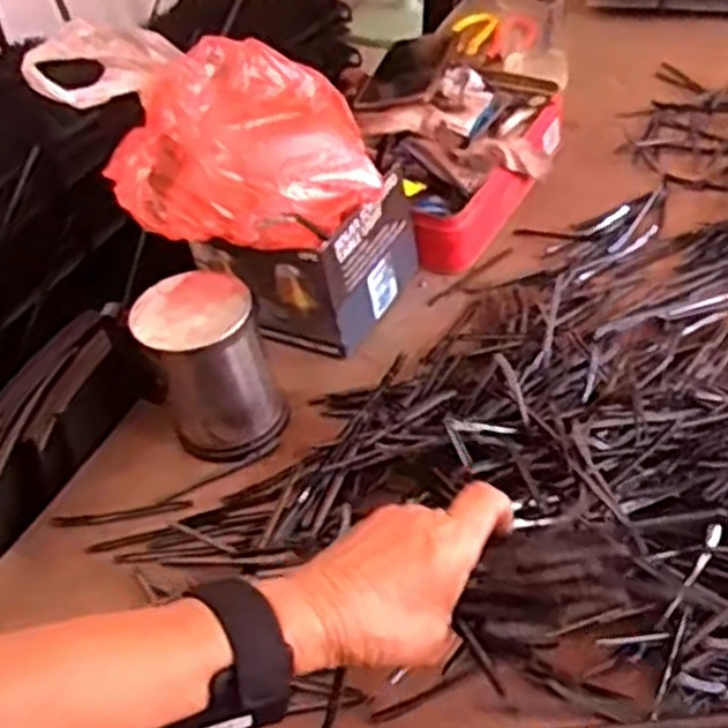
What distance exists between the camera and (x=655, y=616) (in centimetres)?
50.1

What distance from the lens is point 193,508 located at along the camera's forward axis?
2.142ft

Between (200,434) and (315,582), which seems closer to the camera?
(315,582)

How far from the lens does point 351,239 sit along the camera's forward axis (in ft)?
2.337

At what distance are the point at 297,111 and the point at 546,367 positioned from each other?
26.8 cm

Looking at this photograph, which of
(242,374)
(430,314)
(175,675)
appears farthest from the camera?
(430,314)

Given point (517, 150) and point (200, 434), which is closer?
point (200, 434)

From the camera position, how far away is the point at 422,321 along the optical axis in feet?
2.548

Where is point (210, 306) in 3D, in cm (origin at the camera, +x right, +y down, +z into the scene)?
(-10.2, -3.7, 64.7)

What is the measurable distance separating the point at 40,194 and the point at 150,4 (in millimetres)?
660

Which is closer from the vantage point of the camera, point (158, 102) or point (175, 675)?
point (175, 675)

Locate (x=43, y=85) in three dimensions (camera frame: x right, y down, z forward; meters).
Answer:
(-0.197, -0.172, 0.627)

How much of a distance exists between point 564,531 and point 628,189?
506mm

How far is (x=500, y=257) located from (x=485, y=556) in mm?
450

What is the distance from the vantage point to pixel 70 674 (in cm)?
32.1

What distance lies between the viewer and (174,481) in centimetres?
68.5

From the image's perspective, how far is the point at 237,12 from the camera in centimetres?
191.1

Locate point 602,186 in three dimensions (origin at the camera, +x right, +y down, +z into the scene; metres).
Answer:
(0.230, -0.169, 0.864)

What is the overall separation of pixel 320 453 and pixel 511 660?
21.7 cm

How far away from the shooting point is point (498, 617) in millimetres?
430

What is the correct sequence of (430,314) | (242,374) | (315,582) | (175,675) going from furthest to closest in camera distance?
1. (430,314)
2. (242,374)
3. (315,582)
4. (175,675)

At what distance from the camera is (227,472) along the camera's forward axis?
67.6 centimetres

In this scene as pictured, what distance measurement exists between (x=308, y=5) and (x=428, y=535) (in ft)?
5.949
